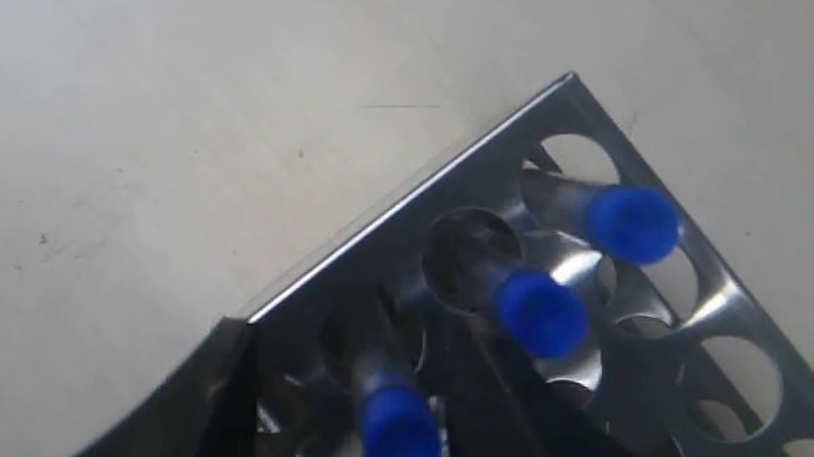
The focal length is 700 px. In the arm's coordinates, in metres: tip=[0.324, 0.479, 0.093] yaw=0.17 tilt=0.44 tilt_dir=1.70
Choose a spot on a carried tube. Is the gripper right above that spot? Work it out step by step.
Carried tube: pixel (399, 431)
Spot straight below the gripper: (355, 368)
Error right in the picture ≈ 0.005 m
Error up in the picture ≈ -0.005 m
Picture right, in the arm's axes = (cos(yaw), sin(yaw)) = (cos(0.17), sin(0.17)) = (0.986, 0.169)
Picture up, in the arm's axes = (-sin(yaw), cos(yaw)) = (-0.169, 0.986)
Move = error right · picture right + error up · picture up = 0.005 · (0.986, 0.169) + (-0.005) · (-0.169, 0.986) = (0.006, -0.004) m
Goal = tip + move = (0.324, 0.479) + (0.006, -0.004) = (0.330, 0.475) m
Length of the move = √(0.006² + (-0.004)²) = 0.007 m
Lined up (within 0.02 m)? 0.007 < 0.02, so yes
